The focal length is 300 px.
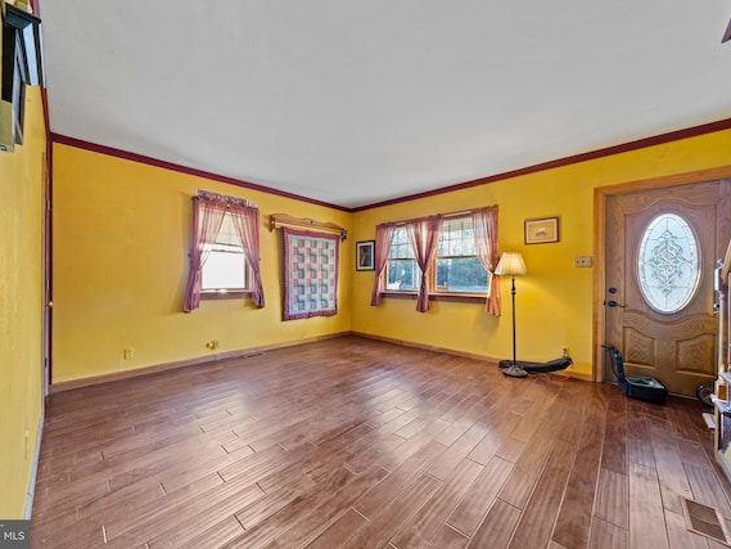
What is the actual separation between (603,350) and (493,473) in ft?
7.89

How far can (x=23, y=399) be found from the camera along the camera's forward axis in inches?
51.8

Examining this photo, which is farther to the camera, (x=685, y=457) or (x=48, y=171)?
(x=48, y=171)

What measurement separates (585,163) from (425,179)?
5.86 feet

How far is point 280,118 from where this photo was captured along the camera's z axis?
8.42 ft

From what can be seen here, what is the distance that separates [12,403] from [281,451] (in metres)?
1.37

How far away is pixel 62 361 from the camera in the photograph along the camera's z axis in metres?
2.85

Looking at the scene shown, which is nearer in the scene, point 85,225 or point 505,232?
point 85,225

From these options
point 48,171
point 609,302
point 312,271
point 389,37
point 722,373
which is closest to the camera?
point 389,37

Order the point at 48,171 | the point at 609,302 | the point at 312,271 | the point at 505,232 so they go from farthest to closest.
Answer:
the point at 312,271 → the point at 505,232 → the point at 609,302 → the point at 48,171

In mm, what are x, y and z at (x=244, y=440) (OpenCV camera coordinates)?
(-861, 1174, 2080)

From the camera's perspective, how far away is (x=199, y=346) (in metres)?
3.82

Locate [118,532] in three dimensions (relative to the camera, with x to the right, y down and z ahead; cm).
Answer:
(-112, 117, 131)

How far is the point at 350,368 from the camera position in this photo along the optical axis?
379cm

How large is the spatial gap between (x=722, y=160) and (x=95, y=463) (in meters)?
5.38

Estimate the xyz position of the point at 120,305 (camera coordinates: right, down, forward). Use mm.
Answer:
(-2750, 345, 3217)

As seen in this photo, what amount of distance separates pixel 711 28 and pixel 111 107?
4.07m

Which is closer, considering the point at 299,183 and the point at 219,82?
the point at 219,82

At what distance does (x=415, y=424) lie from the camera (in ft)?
7.80

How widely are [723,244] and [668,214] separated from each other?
473 millimetres

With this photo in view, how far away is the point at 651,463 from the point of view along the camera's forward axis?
1.96 meters

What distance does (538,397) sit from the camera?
2948mm

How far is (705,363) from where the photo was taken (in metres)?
2.93
